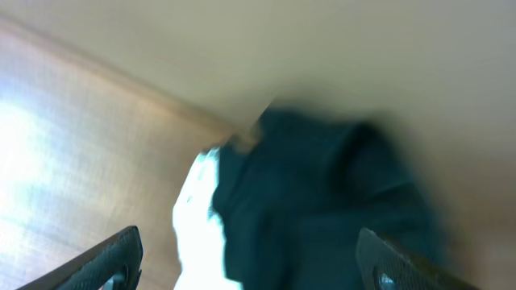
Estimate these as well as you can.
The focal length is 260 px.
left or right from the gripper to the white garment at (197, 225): left
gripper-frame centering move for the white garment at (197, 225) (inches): left 2.4 / down 4.7
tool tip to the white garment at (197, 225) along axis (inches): 5.5
